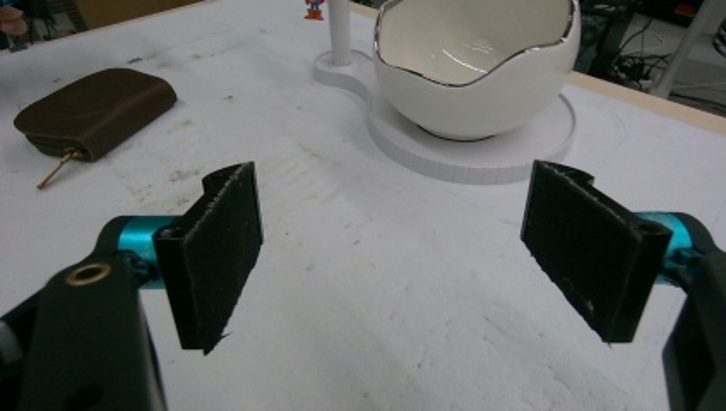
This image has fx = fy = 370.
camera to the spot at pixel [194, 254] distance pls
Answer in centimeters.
7.4 centimeters
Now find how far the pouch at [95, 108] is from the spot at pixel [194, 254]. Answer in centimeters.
30.3 centimeters
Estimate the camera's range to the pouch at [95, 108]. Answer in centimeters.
29.8 centimeters
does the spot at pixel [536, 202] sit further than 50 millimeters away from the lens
yes
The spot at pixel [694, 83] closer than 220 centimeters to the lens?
yes
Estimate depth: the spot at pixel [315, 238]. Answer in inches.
8.9 inches
